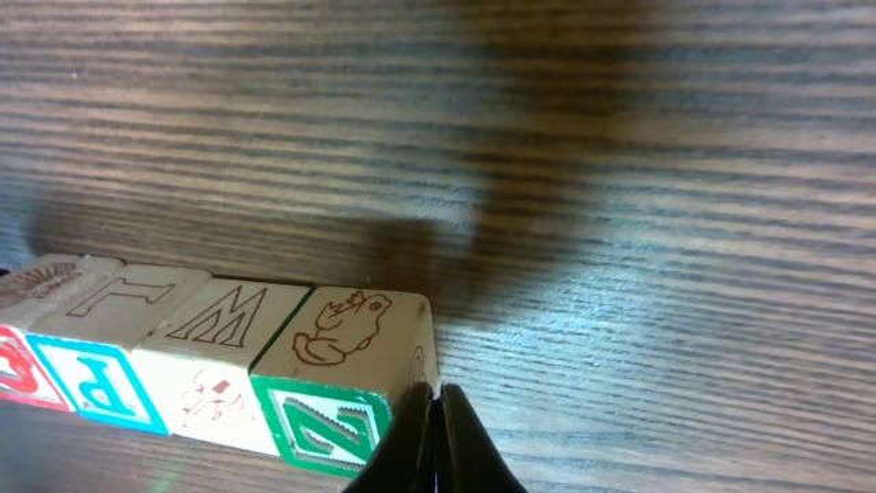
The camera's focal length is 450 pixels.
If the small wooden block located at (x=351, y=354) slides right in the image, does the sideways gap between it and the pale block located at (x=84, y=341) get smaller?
No

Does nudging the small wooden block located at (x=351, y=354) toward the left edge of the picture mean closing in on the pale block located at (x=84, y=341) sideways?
Yes

